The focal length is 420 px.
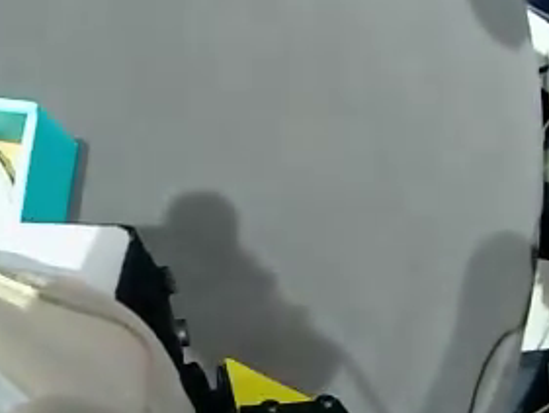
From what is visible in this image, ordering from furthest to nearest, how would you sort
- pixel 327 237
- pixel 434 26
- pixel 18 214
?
pixel 434 26
pixel 327 237
pixel 18 214

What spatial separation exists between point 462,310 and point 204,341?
0.322m

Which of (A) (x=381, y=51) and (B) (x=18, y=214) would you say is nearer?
(B) (x=18, y=214)

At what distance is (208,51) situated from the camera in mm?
404

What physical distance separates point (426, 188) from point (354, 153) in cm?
10.3

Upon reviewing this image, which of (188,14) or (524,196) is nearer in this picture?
(188,14)

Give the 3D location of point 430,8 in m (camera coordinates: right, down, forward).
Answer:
(0.221, -0.262, 0.488)

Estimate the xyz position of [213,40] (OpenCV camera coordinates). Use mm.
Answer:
(-59, -174, 407)

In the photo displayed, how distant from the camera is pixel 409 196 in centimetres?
46.0

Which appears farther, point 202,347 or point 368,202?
point 368,202

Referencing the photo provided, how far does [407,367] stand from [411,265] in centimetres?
12.3

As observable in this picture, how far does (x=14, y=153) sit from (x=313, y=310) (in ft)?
1.121

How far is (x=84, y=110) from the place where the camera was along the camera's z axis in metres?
0.369

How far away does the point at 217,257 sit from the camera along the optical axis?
1.310 ft

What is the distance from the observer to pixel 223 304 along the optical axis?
0.399 metres

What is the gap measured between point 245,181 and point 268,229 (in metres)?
0.054

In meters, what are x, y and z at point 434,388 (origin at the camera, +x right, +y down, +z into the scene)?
(0.213, 0.227, 0.466)

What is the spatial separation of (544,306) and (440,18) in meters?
0.706

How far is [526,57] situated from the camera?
53.8 cm

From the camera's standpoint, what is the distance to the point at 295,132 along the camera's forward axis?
1.397 feet

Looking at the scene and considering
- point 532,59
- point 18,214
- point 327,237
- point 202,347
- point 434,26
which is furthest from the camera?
point 532,59

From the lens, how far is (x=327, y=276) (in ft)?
1.407

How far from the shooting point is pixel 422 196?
465mm
